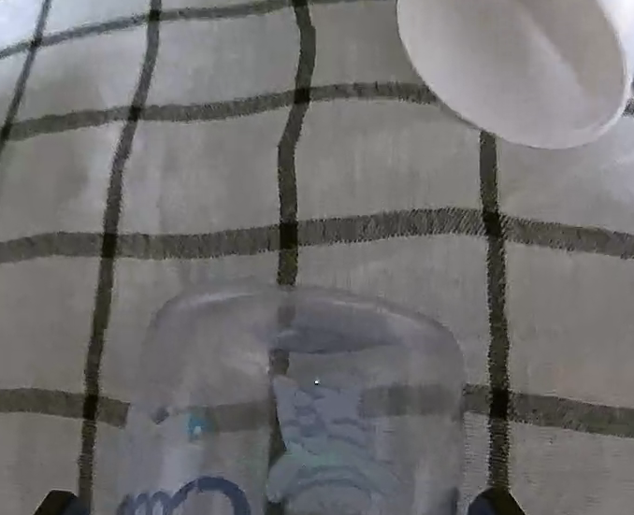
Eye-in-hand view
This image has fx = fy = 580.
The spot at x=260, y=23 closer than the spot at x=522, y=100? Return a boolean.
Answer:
false
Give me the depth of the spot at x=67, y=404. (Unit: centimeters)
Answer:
approx. 16.1 centimeters
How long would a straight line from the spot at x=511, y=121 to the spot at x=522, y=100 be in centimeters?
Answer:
approx. 0.9 centimeters
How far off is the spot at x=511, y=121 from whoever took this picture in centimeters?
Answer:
approx. 16.5 centimeters
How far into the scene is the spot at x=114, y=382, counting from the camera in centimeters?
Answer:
approx. 16.2 centimeters
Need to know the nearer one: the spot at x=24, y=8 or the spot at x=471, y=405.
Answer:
the spot at x=471, y=405
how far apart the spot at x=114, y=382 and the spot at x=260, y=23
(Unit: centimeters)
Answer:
approx. 14.1 centimeters
